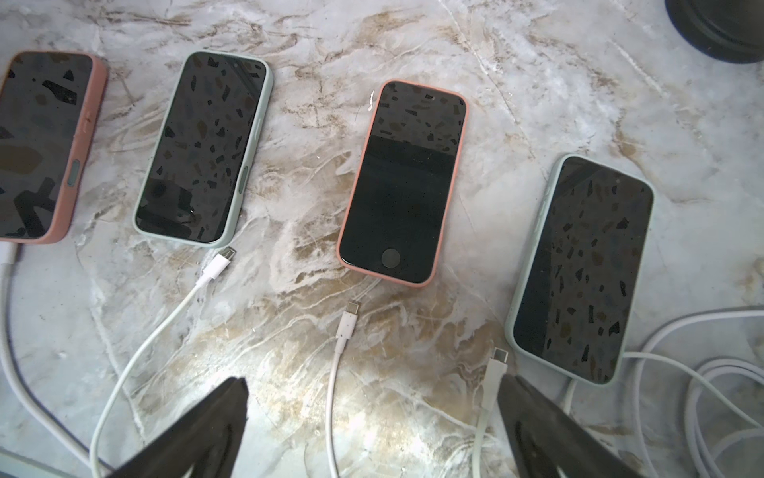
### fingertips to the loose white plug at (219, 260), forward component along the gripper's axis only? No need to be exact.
11 centimetres

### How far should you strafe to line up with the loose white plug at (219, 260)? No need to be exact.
12 centimetres to the left

